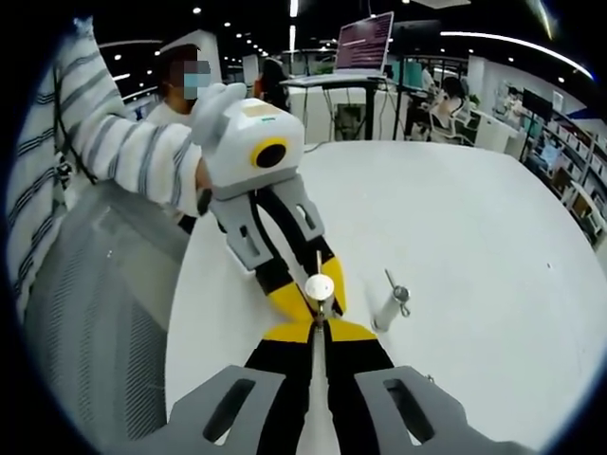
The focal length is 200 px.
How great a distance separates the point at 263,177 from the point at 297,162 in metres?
0.029

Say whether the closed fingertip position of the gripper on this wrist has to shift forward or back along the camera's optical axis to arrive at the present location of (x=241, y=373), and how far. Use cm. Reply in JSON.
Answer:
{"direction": "back", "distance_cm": 7.4}

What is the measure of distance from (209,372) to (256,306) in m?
0.084

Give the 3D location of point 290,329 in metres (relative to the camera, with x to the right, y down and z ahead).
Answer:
(-0.011, 0.048, 0.090)

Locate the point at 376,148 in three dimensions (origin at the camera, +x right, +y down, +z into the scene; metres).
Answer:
(0.153, -0.203, 0.443)

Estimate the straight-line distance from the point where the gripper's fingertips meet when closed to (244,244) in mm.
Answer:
78

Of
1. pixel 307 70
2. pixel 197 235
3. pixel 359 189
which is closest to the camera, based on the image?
pixel 197 235

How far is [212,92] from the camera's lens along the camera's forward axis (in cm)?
9.9

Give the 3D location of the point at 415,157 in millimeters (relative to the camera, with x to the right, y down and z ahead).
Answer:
(244, -175, 410)

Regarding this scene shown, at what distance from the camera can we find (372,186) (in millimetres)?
322

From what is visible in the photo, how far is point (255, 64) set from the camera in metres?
3.656

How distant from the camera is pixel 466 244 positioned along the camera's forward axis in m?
0.221

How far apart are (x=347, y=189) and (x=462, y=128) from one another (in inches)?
140.65

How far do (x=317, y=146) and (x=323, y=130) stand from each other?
1.588 m

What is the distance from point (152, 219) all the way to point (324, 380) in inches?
11.01

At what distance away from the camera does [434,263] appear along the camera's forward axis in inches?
8.11

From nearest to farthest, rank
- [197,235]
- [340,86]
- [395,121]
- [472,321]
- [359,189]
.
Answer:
[472,321] → [197,235] → [359,189] → [340,86] → [395,121]

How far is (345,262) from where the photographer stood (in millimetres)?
217

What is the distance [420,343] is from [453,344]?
39 mm

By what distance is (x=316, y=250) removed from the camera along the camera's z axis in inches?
6.40

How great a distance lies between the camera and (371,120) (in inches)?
27.66

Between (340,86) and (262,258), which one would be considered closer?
(262,258)

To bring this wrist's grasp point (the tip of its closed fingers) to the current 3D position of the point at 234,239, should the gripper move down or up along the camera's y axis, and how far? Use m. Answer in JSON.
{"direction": "up", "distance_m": 0.056}

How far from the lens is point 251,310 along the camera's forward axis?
180 millimetres

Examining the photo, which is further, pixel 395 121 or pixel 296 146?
pixel 395 121

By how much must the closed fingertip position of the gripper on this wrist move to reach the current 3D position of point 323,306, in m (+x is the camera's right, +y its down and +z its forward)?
(0.003, -0.012, 0.002)

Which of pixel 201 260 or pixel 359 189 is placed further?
pixel 359 189
